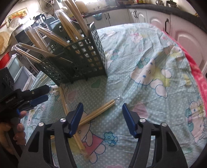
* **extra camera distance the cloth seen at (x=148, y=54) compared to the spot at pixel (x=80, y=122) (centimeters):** 5.2
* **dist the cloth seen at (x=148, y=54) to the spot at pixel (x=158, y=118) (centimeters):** 17.5
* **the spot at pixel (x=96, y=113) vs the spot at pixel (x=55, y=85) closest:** spot at pixel (x=96, y=113)
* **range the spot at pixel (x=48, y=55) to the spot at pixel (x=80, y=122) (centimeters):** 15.8
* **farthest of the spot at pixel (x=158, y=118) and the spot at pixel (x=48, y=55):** spot at pixel (x=48, y=55)
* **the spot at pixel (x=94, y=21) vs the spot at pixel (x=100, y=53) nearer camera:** spot at pixel (x=100, y=53)
